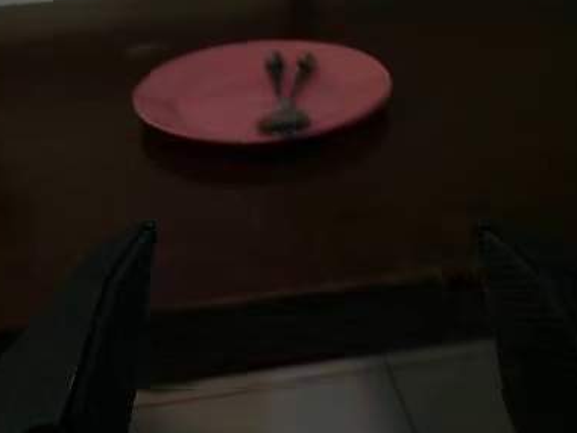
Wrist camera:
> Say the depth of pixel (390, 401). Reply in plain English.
Pixel (390, 401) has a depth from the camera of 101.8 cm.
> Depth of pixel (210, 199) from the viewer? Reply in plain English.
Measured from the camera, pixel (210, 199) is 34.7 cm away.
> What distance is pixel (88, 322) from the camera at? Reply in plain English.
In camera coordinates, pixel (88, 322) has a depth of 7.8 cm.
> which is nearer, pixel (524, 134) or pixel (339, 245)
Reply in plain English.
Out of pixel (524, 134) and pixel (339, 245), closest to the camera is pixel (339, 245).
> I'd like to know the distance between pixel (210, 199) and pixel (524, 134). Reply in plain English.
The distance from pixel (210, 199) to pixel (524, 134) is 20.2 cm.
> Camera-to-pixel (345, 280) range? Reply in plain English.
The camera is separated from pixel (345, 280) by 28.2 cm.
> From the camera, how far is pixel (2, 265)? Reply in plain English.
From where the picture was taken, pixel (2, 265) is about 31.1 cm away.
